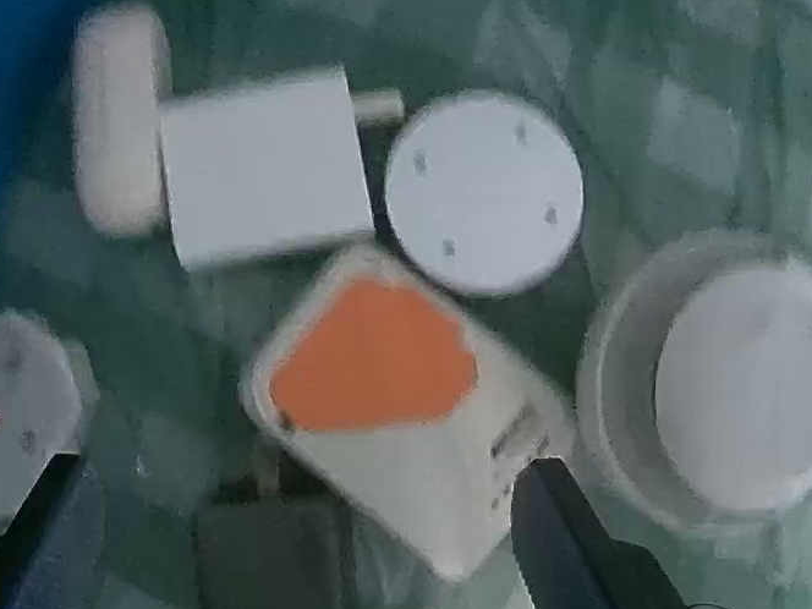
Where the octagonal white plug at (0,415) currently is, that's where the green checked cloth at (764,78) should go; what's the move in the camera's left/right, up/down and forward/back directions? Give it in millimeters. left by 262 mm, down by 116 mm, back by 7 mm
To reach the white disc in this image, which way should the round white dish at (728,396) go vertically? up
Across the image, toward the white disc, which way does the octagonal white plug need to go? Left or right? right
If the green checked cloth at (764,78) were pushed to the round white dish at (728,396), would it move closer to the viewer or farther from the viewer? closer
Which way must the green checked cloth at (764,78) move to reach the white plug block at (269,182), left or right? left
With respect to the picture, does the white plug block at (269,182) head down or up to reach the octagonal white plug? down
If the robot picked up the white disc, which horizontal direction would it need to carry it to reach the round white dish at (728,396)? right
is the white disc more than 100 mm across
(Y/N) N
